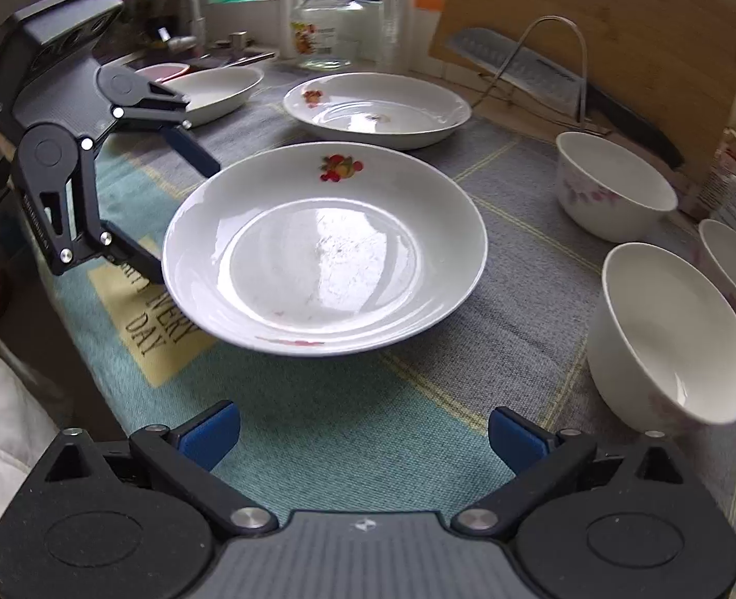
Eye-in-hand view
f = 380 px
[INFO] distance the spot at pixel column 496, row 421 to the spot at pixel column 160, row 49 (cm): 122
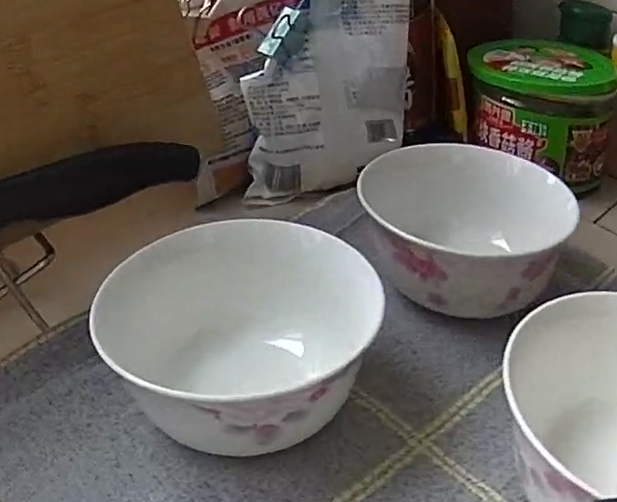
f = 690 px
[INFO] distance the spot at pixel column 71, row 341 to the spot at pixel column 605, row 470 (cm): 25
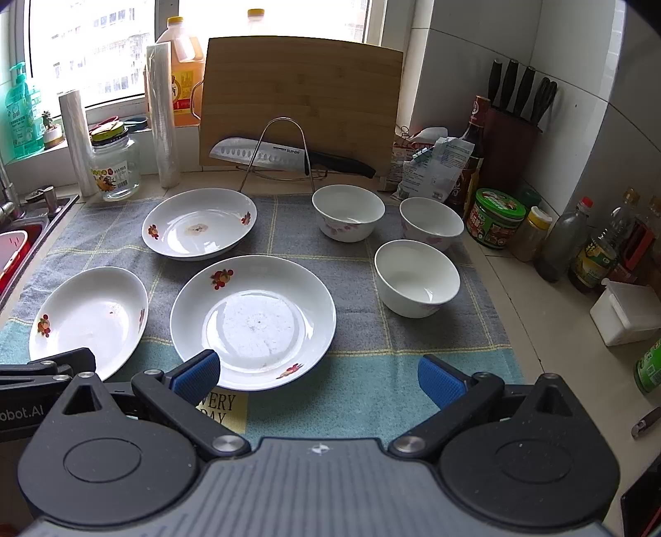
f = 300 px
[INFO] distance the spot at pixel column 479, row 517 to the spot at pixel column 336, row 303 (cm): 36
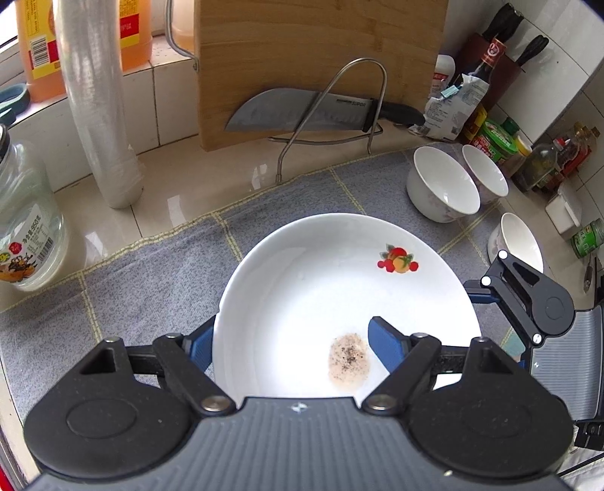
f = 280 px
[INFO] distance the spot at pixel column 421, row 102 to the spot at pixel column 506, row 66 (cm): 27
